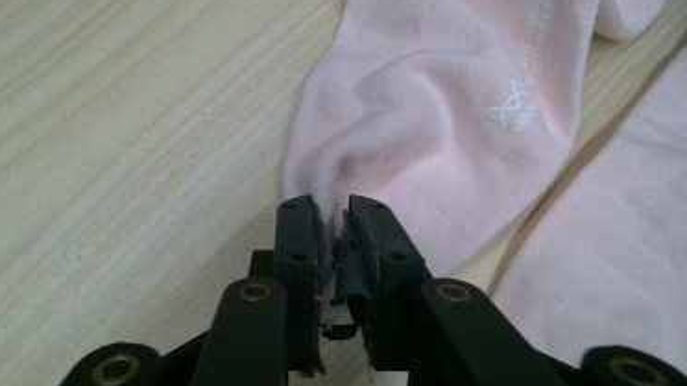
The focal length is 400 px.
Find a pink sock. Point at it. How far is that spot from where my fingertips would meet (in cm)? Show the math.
Where the fingertips would meet: pixel (329, 237), depth ≈ 11.4 cm
Pink sock: pixel (434, 128), depth ≈ 10.2 cm
Ahead = object depth - fingertip depth = 10.2 - 11.4 = -1.2 cm
Right of the fingertips ≈ 2.6 cm
Down from the fingertips ≈ -2.8 cm
Straight-line distance = sqrt(ahead^2 + right^2 + down^2) = sqrt((-1.2)^2 + 2.6^2 + (-2.8)^2) = 4.0 cm
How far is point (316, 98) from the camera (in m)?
0.122
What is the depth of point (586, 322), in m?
0.111
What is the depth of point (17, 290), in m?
0.112
